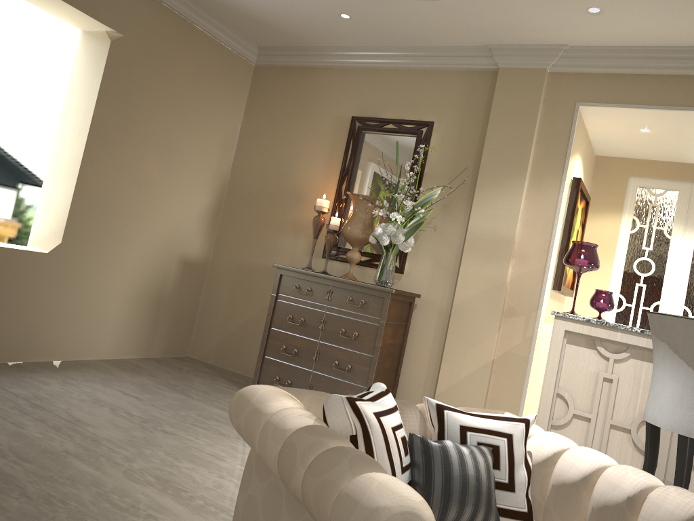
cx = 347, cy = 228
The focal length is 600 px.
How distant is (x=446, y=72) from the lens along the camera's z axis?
12.7 ft

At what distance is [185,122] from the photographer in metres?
4.09

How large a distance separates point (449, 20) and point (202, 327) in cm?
273

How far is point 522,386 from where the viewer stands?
3357mm

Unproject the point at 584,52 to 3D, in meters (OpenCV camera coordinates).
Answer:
(1.37, -1.01, 3.46)

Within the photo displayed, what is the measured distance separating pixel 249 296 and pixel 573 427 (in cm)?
234

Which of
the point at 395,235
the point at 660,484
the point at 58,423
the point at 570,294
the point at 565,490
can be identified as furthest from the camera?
the point at 570,294

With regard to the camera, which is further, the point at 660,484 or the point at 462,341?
the point at 462,341

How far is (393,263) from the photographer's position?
344 centimetres

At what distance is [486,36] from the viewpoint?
11.8 feet

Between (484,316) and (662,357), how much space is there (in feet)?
4.22

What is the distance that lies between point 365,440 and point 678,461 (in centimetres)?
152

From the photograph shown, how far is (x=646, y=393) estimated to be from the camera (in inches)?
107

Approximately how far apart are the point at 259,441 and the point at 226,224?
3.43 meters

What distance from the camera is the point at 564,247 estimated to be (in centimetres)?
358

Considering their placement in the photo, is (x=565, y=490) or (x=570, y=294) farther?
(x=570, y=294)

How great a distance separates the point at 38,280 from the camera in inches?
130

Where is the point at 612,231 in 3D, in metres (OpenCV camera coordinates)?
(1.89, 0.02, 4.28)

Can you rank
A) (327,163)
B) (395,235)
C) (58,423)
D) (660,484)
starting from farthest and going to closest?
1. (327,163)
2. (395,235)
3. (58,423)
4. (660,484)

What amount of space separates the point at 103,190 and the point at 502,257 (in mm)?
2391

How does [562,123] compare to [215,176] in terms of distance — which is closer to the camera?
[562,123]

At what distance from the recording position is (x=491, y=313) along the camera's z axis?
11.3 ft

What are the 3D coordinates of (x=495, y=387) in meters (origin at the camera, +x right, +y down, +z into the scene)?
(0.85, 0.91, 3.42)
